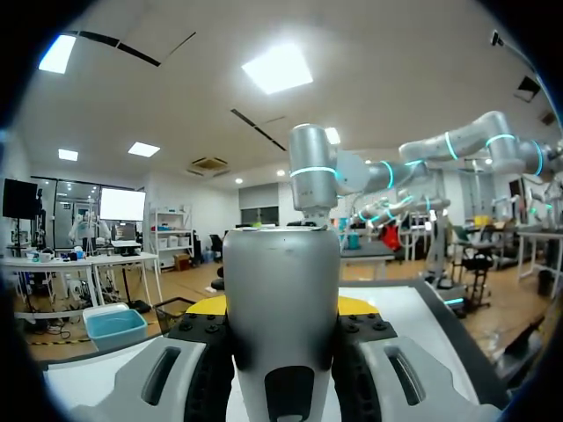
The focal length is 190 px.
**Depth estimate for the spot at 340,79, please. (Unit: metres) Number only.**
1.654

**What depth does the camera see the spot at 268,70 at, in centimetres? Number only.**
145.4

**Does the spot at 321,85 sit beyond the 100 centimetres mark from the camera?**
Yes.

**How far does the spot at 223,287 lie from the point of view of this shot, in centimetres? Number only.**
177.3

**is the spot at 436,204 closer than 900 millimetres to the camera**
No.

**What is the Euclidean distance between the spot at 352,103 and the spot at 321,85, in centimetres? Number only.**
58.4

